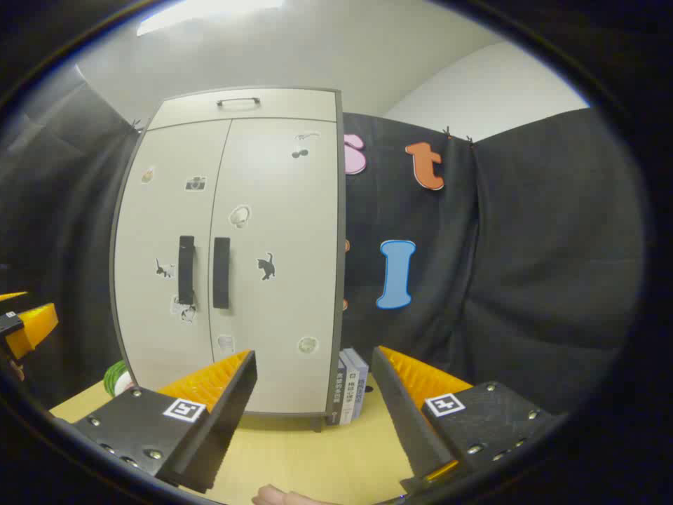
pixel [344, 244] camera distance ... 46.4 centimetres
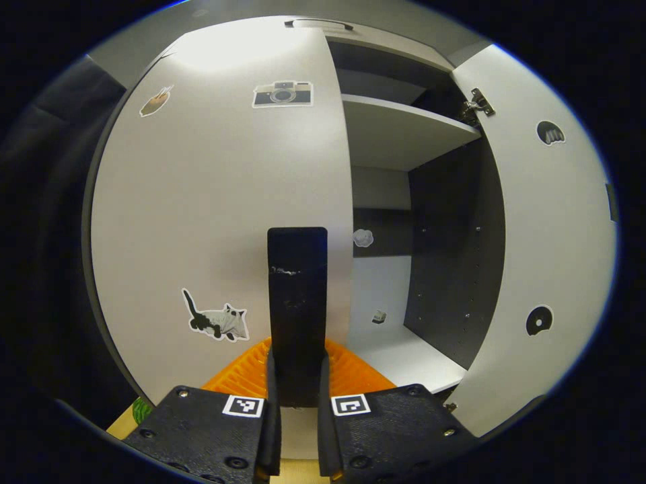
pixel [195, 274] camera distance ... 13.3 centimetres
